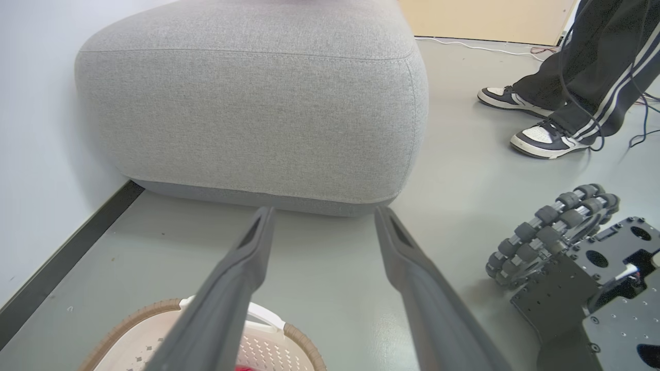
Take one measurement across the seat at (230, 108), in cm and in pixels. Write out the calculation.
True size ≈ 52.0 cm
Edge pixels: (82, 108), (427, 108)
Size in pixels = 427 - 82 = 345 px
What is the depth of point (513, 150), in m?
0.733
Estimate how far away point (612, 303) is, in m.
0.260
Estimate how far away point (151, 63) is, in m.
0.328
